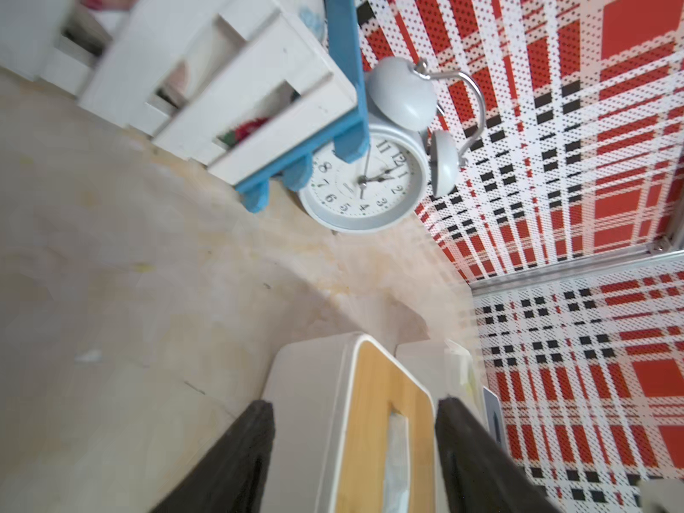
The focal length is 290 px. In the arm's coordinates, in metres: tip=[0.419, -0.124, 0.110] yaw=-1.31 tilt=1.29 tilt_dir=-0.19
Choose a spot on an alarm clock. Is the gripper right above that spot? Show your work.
Alarm clock: at (361, 196)
Where the gripper would land: (186, 429)
Error right in the image ≈ 0.059 m
Error up in the image ≈ 0.155 m
Image right, in the arm's axes = (cos(yaw), sin(yaw)) = (cos(-1.31), sin(-1.31)) = (0.258, -0.966)
Image up, in the arm's axes = (-sin(yaw), cos(yaw)) = (0.966, 0.258)
Move = error right × image right + error up × image up = 0.059 × (0.258, -0.966) + 0.155 × (0.966, 0.258) = (0.165, -0.017) m
New position = tip + move = (0.419, -0.124) + (0.165, -0.017) = (0.584, -0.141) m
Distance to move = √(0.165² + (-0.017)²) = 0.166 m
Lined up (within 0.02 m)? 0.166 ≥ 0.02, so no
